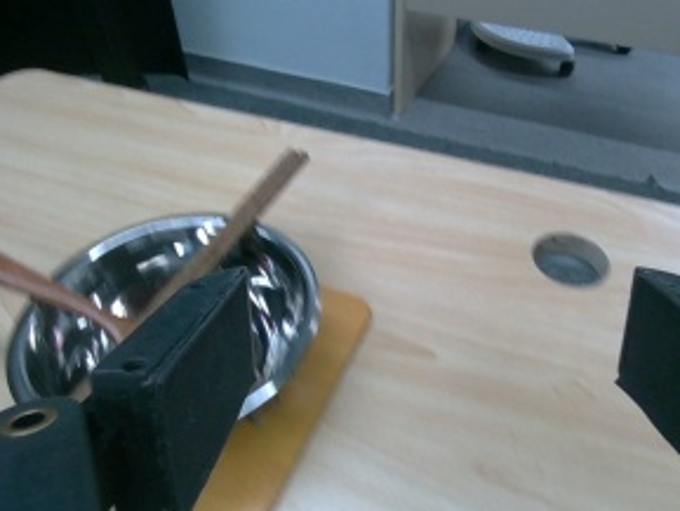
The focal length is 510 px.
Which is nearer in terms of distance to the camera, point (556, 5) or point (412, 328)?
point (412, 328)

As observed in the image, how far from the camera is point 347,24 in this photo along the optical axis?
1480 millimetres

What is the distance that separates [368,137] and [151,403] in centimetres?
149.3

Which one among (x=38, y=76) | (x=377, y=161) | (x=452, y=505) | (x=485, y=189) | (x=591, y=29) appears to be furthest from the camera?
(x=591, y=29)

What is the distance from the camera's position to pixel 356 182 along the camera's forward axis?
1.279ft

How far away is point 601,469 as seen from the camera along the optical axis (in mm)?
223

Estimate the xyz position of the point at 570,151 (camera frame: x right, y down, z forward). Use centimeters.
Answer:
(66.2, -29.8, 140.6)

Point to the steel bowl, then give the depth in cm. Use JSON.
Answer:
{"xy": [149, 274], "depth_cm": 28.7}

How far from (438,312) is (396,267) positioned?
4.4cm

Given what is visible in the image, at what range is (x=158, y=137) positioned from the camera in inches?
17.54

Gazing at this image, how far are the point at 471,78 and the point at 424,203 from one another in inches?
60.51

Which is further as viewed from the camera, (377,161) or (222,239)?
(377,161)

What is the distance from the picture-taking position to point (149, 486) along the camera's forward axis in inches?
2.61

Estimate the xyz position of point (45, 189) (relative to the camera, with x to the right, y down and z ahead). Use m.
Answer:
(-0.215, -0.049, 0.401)

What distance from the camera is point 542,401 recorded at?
25.0cm

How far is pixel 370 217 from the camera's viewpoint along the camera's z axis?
0.359 m

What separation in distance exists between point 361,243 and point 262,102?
4.728 ft

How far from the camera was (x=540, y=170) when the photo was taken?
4.422 ft
